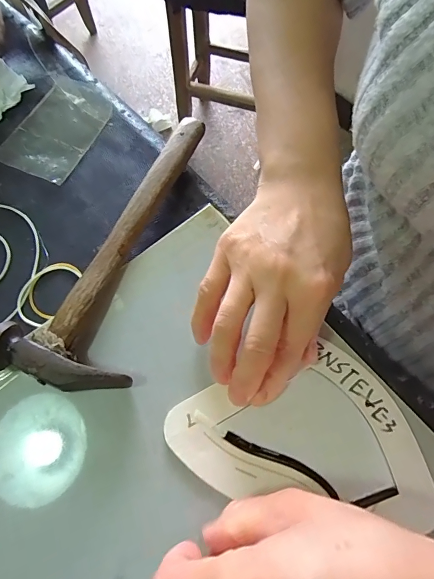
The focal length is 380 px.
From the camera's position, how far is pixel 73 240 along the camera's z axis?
0.984 feet

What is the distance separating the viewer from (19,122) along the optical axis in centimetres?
33.8

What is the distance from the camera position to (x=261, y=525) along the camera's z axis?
0.581 ft

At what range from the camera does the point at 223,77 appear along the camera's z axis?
1.33 m

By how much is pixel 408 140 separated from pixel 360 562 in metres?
0.17

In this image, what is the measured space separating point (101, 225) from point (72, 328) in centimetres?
9.9

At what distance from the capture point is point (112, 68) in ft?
4.42

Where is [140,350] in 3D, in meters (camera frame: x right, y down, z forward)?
(-0.052, 0.039, 0.254)

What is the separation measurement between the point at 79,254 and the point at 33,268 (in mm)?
36

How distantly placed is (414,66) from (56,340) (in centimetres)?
23.7

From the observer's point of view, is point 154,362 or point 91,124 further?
point 91,124

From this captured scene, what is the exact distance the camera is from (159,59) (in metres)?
1.39

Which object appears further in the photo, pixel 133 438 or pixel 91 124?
pixel 91 124

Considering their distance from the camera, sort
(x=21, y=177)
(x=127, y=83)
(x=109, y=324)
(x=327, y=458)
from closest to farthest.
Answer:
(x=327, y=458) < (x=109, y=324) < (x=21, y=177) < (x=127, y=83)

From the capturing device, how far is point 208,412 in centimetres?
23.9

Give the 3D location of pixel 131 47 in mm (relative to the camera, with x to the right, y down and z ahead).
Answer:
(-350, -981, 1421)

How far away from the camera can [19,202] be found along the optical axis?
31.4 centimetres

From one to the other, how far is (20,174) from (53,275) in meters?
0.11

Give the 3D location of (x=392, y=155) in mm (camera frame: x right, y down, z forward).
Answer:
(82, -64, 177)

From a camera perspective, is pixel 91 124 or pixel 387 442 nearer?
pixel 387 442

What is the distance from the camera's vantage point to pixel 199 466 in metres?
0.23

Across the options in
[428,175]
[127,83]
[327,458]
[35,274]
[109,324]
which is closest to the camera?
[428,175]

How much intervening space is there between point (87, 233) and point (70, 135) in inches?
4.31
